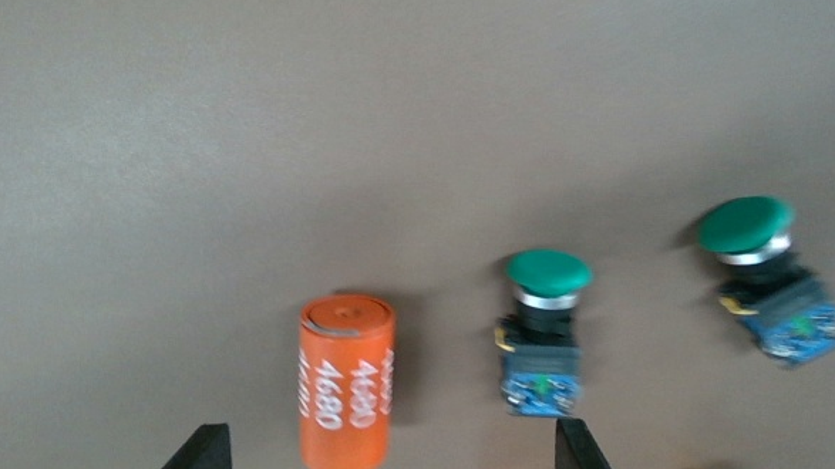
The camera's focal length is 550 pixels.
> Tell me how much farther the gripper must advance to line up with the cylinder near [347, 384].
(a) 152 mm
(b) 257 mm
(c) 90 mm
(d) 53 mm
c
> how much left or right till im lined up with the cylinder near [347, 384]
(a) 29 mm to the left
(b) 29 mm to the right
a
